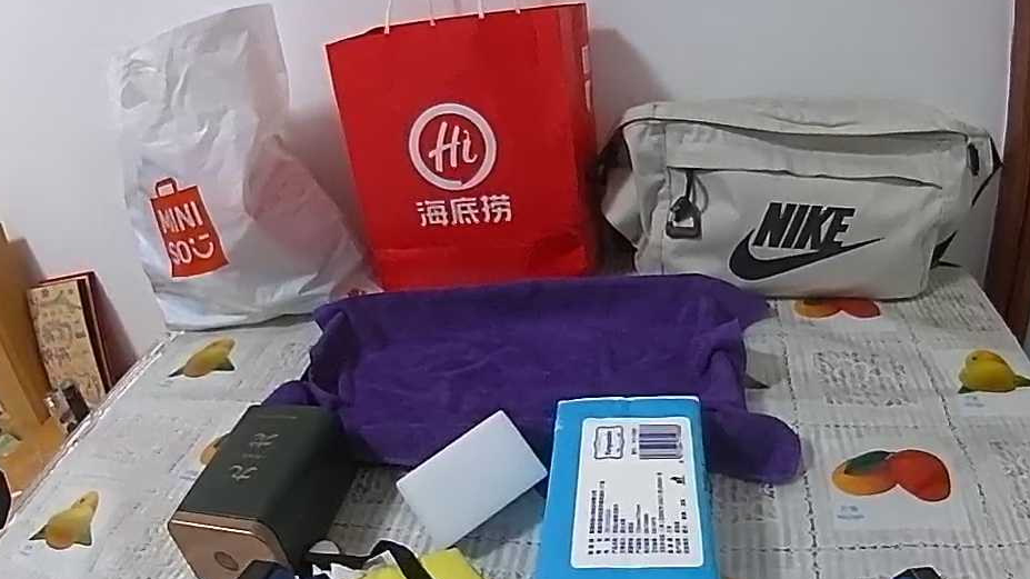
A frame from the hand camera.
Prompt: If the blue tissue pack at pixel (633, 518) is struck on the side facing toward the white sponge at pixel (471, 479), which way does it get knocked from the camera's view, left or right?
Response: right

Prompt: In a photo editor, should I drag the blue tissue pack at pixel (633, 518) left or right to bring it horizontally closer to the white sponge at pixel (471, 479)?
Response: left

